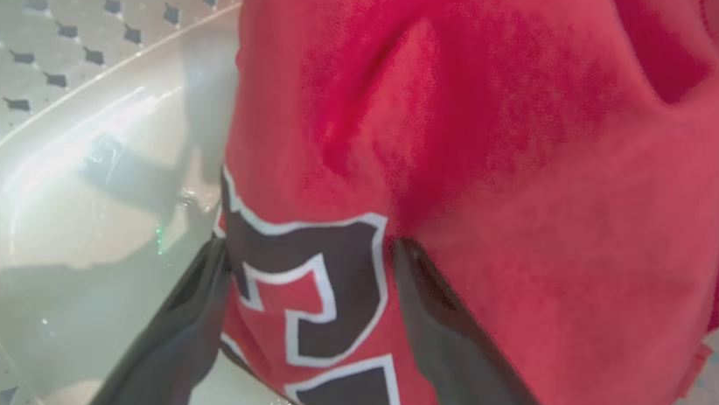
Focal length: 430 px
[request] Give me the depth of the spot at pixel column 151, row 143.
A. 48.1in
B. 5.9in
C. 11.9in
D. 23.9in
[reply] B
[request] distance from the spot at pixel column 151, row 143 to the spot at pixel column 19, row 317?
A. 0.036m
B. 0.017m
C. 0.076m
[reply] C
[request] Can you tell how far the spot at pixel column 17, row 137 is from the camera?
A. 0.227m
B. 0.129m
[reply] B
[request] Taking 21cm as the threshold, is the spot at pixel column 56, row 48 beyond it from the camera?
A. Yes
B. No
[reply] B
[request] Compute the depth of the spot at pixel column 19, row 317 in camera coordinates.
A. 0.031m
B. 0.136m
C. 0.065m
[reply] B
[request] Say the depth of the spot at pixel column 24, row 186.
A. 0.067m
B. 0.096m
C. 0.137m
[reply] C
